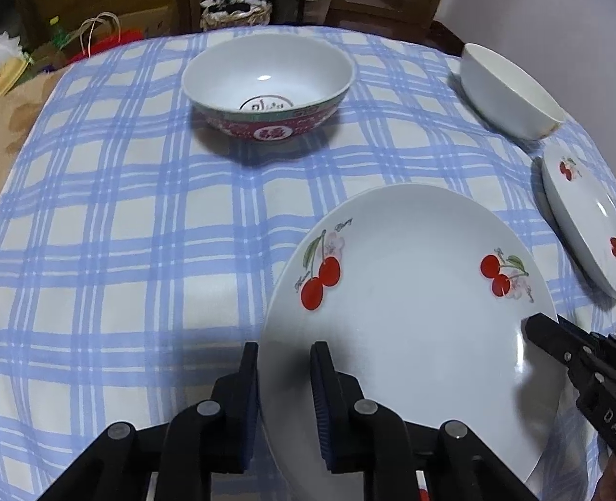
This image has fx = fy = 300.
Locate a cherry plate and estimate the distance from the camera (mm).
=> (411, 328), 147 millimetres
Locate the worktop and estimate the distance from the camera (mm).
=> (123, 251), 149 millimetres
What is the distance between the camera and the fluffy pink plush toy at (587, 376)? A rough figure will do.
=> No fluffy pink plush toy visible.
